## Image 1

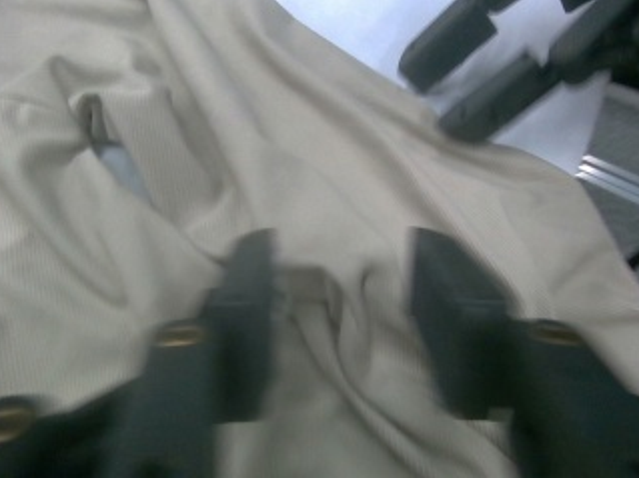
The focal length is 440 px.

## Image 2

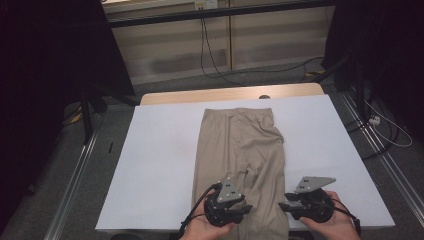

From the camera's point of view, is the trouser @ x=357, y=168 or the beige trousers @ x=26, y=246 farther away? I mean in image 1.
The trouser
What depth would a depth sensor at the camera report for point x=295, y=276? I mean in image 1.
Roughly 126 mm
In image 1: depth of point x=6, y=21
Roughly 187 mm
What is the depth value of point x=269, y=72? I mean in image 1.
Roughly 184 mm
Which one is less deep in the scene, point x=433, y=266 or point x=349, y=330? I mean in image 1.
Point x=433, y=266
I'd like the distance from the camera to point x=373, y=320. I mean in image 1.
Roughly 124 mm
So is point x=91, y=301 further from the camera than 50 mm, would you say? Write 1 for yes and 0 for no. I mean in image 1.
1
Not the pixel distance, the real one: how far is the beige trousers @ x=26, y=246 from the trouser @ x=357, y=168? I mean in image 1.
Roughly 110 mm
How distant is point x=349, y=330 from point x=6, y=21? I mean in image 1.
Roughly 205 mm
